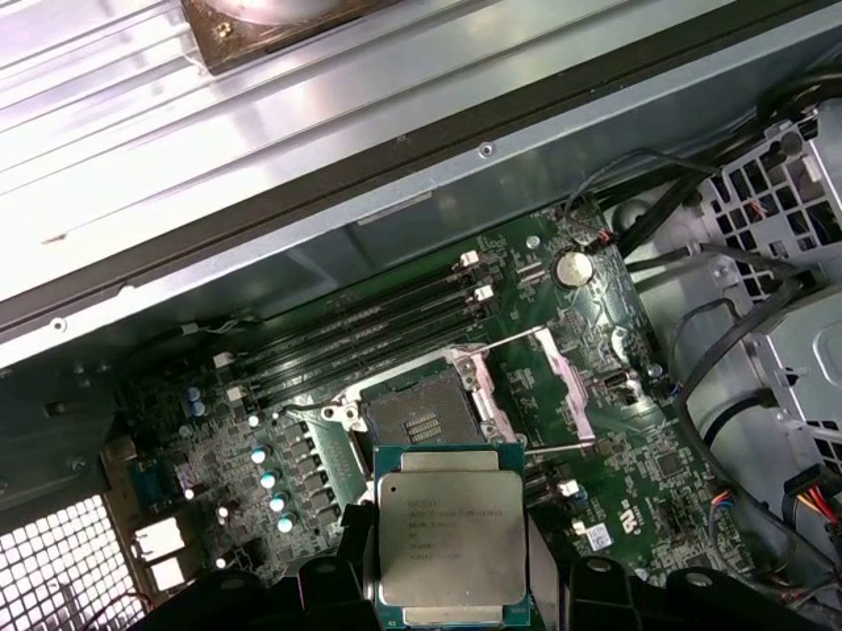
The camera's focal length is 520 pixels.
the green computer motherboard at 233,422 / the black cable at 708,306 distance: 29.0 cm
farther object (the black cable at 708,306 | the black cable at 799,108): The black cable at 708,306
